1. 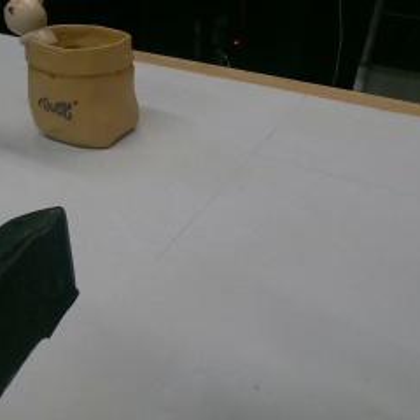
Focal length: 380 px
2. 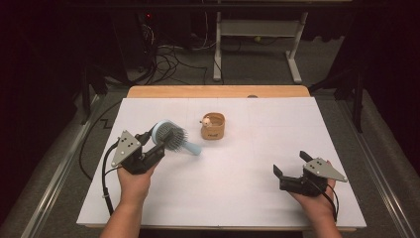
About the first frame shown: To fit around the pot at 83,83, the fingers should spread 0.078m.
